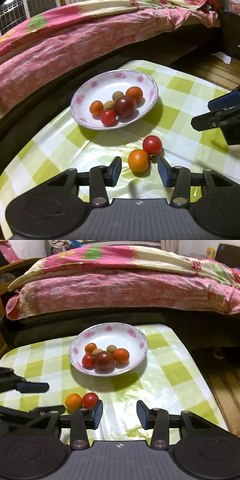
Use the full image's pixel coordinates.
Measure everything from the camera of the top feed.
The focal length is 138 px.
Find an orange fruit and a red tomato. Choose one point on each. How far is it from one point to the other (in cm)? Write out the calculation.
Orange fruit: pixel (138, 160), depth ≈ 18.3 cm
Red tomato: pixel (152, 144), depth ≈ 19.7 cm
Offset in the image plane ≈ 2.9 cm
Depth offset = 19.7 - 18.3 = 1.4 cm
Total distance = √(offset in the image plane² + depth offset²) = √(2.9² + 1.4²) = 3.2 cm
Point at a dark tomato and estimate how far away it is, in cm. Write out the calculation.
Location: (125, 106)
Opposite edges: (113, 106), (136, 106)
Span in the image = 136 - 113 = 23 px
True span ≈ 4.0 cm
Distance from the camera = focal length × true span / span in the image = 138 × 4.0 / 23 = 24.0 cm
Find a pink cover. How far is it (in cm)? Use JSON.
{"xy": [64, 42], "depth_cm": 24.0}
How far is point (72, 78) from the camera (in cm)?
29.1
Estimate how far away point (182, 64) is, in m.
0.925
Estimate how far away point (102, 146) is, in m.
0.229
